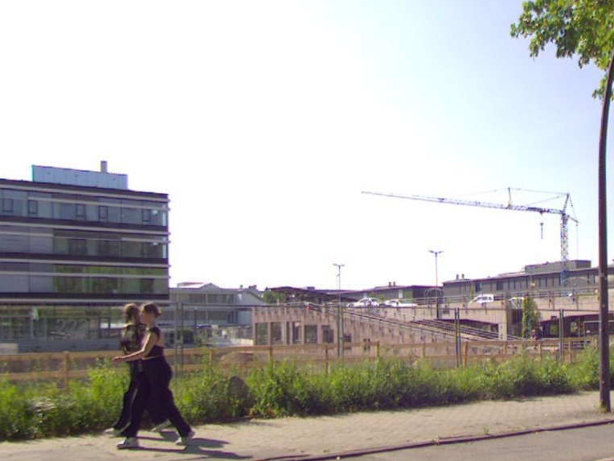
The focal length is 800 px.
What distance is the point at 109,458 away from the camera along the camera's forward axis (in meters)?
8.88

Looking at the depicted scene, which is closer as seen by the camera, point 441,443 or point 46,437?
point 441,443

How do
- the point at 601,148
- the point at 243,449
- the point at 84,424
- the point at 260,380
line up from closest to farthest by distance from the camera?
1. the point at 243,449
2. the point at 84,424
3. the point at 601,148
4. the point at 260,380

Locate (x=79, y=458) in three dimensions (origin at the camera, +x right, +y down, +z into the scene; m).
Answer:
(-2.43, 2.39, 8.95)

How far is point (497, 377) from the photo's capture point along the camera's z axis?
1546cm

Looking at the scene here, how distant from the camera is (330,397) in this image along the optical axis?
44.4 feet

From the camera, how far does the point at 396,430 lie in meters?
10.8

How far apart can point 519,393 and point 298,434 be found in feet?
21.6

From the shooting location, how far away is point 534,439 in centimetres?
977

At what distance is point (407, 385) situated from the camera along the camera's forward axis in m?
14.3

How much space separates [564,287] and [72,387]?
4603 centimetres

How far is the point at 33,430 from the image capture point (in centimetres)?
1096

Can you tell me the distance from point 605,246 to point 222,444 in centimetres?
707

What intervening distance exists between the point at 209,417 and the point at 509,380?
21.4ft

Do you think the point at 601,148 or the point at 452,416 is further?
the point at 601,148

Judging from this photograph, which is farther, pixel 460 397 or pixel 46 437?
pixel 460 397

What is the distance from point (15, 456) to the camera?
30.2 ft

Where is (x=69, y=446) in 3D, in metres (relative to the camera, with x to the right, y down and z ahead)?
(-2.76, 2.48, 9.78)

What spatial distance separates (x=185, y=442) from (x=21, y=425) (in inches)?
96.6

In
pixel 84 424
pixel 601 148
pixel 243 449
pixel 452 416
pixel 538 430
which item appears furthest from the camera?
pixel 601 148

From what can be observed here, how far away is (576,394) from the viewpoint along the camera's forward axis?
601 inches

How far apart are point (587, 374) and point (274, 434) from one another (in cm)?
922

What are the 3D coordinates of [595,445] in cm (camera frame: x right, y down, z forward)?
(358, 254, 931)
